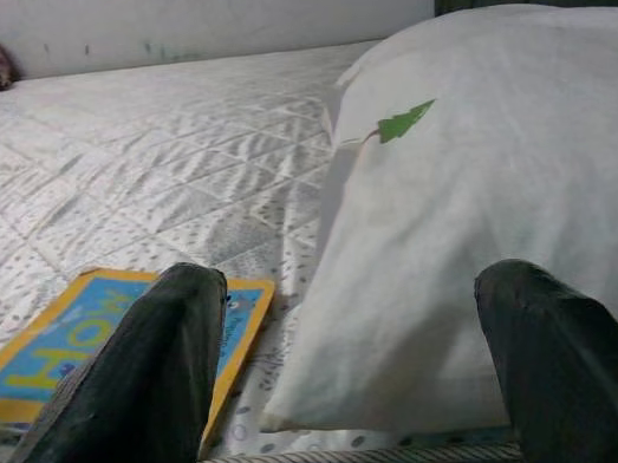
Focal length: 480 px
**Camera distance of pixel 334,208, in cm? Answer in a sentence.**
The distance from the camera to pixel 334,208 is 32 cm.

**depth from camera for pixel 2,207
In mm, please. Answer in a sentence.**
The estimated depth of pixel 2,207 from the camera is 640 mm.

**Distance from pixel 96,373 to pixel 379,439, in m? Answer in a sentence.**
The Euclidean distance from pixel 379,439 to pixel 96,373 measures 0.25 m.

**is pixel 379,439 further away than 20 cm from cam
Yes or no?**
yes

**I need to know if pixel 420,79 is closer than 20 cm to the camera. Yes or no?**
no

